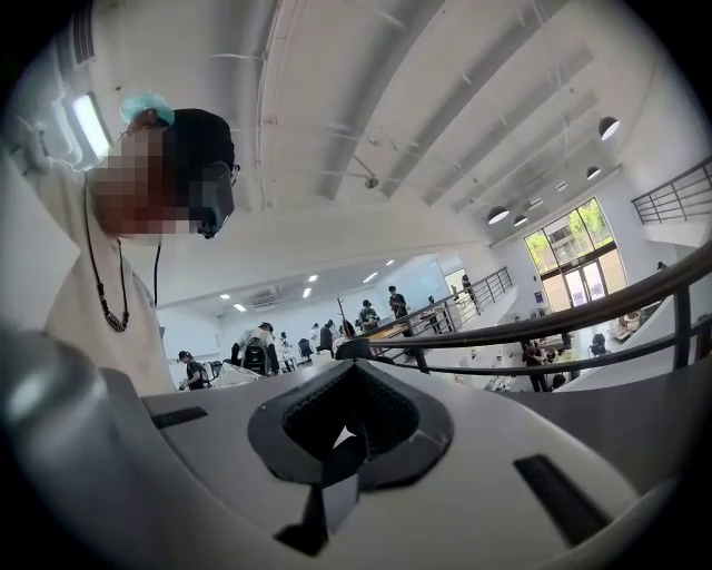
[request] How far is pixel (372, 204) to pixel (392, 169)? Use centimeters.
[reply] 86 cm
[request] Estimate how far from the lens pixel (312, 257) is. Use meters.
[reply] 2.76 m
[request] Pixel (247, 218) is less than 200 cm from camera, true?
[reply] no
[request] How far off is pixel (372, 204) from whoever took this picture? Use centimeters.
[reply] 352 cm
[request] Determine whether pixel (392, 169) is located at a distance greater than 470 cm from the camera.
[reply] no
